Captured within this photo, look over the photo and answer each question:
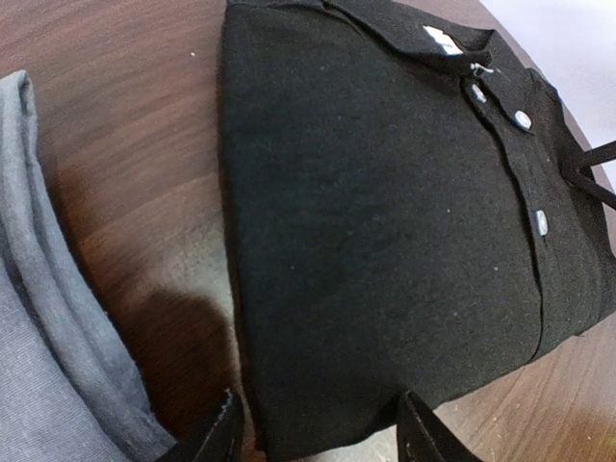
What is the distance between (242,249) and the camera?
0.363ft

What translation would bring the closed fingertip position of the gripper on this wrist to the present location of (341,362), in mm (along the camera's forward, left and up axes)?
(14, -8, 11)

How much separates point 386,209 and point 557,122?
206 millimetres

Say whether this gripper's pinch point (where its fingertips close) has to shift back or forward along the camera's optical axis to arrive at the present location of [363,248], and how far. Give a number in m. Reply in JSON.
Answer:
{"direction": "forward", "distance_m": 0.027}

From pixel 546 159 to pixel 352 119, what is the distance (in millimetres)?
155

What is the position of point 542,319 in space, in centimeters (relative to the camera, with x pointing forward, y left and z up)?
(13.7, -11.8, -4.1)

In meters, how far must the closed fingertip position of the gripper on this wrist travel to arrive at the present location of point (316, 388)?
0.010

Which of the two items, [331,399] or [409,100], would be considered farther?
[409,100]

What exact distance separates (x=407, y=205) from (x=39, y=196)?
5.69 inches

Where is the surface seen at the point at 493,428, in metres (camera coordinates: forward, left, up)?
(0.131, -0.092, -0.097)

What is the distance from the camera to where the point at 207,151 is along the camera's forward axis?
0.405 ft

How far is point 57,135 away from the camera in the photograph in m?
0.103

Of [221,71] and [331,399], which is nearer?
[331,399]

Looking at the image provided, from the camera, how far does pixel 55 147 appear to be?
10.2 centimetres

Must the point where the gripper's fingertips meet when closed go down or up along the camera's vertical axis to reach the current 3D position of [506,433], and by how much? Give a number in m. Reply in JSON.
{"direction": "down", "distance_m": 0.051}

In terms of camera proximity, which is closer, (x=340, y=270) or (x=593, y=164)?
(x=340, y=270)

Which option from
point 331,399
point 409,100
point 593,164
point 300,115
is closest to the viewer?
point 331,399

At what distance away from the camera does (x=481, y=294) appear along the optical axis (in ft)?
0.430

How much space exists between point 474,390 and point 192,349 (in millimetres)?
118

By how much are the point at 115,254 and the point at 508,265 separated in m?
0.172

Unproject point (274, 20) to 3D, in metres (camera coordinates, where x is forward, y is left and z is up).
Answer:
(0.139, 0.021, 0.113)

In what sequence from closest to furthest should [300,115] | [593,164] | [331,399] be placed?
[331,399] → [300,115] → [593,164]

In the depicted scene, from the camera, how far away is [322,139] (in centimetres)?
13.0

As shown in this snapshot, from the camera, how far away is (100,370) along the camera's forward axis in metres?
0.079

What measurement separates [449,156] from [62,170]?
0.176m

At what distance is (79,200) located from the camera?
0.332 feet

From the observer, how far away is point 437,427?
68mm
